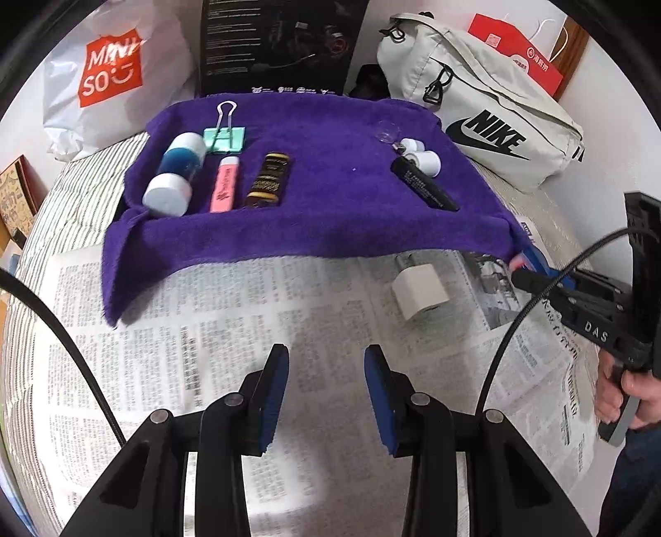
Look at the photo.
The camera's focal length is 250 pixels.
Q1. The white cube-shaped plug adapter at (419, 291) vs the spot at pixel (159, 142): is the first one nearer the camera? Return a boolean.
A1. True

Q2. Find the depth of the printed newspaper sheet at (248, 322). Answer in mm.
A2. I'd estimate 144 mm.

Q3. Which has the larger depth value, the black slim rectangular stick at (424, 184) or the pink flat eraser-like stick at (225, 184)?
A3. That's the black slim rectangular stick.

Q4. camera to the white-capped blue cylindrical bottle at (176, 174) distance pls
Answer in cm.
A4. Looks like 14.3 cm.

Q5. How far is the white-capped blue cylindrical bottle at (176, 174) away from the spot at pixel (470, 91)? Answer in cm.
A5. Just about 35.9 cm.

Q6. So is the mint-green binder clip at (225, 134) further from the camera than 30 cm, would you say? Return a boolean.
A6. False

